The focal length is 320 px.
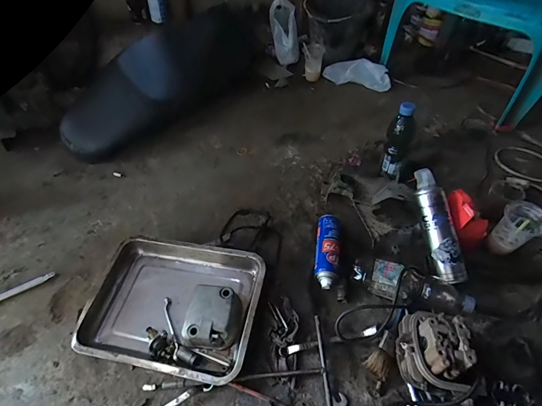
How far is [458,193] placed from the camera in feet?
2.160

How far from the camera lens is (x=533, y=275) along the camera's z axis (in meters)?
0.684

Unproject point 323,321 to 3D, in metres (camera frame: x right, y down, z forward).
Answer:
(0.108, 0.243, 0.647)

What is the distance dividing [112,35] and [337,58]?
87.7cm

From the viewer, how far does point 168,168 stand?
101.0 centimetres

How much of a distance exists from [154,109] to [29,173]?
0.434 m

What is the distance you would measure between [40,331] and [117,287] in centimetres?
16.8

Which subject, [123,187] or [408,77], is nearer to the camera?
[123,187]

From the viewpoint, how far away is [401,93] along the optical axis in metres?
1.194

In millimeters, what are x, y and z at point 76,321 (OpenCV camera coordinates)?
(-416, 254, 684)

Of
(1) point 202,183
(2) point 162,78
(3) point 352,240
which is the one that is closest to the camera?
(3) point 352,240

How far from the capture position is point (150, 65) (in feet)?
3.689

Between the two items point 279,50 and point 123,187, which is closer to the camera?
point 123,187

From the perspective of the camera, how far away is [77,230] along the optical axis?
854 mm

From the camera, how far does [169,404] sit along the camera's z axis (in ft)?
1.839

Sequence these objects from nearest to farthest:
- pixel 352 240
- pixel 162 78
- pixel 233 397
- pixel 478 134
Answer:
pixel 233 397 < pixel 352 240 < pixel 478 134 < pixel 162 78

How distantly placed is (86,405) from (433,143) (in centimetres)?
108.9

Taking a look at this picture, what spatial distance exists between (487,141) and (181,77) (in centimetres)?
104.4

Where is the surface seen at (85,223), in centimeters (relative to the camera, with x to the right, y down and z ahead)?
(-49.9, 5.7, 86.8)

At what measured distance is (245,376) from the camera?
58.3cm

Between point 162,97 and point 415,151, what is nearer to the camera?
point 415,151

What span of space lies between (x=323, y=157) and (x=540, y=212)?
539 mm

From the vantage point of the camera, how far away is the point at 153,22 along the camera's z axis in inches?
50.24
